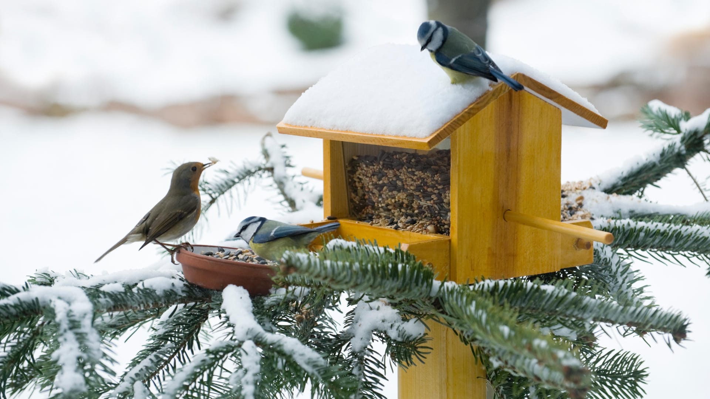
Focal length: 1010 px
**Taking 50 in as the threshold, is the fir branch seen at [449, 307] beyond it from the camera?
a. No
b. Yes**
a

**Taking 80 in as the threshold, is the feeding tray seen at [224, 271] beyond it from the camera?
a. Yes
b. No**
b

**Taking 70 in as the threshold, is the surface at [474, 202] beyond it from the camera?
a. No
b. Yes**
a

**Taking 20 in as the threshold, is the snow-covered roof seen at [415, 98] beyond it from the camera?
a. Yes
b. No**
a

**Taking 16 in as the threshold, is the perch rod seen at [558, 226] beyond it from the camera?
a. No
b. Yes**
b

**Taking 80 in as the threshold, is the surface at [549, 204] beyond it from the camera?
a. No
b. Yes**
a

